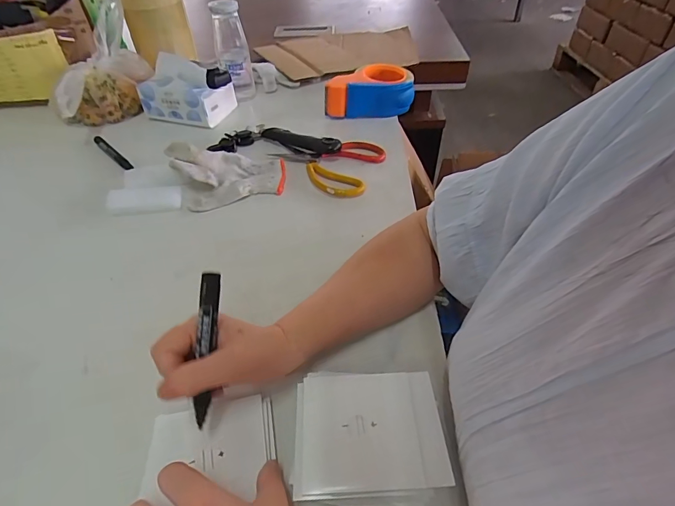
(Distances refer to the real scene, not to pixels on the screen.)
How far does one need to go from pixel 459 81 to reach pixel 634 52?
1.729 m

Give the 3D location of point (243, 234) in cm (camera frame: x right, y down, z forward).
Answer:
(-12.2, -2.4, 52.9)

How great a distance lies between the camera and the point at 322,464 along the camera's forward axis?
0.303 metres

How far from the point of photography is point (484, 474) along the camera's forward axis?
25.4 cm

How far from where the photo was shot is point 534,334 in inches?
9.87

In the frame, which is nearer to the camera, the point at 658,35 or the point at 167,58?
the point at 167,58

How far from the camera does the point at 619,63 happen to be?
6.929 ft

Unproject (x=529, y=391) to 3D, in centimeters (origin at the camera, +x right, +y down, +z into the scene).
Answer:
(11.5, 8.3, 24.2)

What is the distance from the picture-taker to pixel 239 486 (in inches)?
11.70

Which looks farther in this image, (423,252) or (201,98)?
(201,98)

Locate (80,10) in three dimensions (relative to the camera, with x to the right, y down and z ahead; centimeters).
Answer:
(-50.6, -47.8, 79.9)

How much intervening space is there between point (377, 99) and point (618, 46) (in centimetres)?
213.8

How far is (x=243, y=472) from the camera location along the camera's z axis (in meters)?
0.306

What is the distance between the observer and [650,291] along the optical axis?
0.195m

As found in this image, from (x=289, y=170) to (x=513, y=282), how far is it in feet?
1.362

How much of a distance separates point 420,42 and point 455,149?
4.267 ft

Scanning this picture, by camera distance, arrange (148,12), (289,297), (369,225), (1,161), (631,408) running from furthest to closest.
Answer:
1. (148,12)
2. (1,161)
3. (369,225)
4. (289,297)
5. (631,408)

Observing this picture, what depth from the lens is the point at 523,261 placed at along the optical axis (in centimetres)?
29.4

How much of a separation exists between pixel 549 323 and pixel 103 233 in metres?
0.533

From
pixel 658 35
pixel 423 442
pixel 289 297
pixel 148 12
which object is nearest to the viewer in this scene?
pixel 423 442

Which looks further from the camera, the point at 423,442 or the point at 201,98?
the point at 201,98

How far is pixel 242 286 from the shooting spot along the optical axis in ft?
1.504

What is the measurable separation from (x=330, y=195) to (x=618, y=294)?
1.330ft
